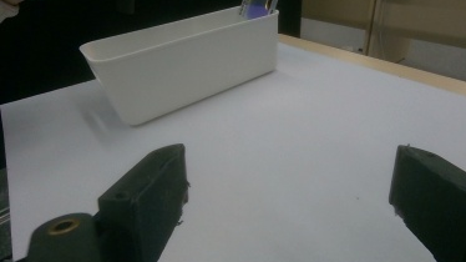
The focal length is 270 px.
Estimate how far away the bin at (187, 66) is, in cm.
38.0
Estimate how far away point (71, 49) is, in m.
0.69
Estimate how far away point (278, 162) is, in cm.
28.4
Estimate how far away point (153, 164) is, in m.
0.08
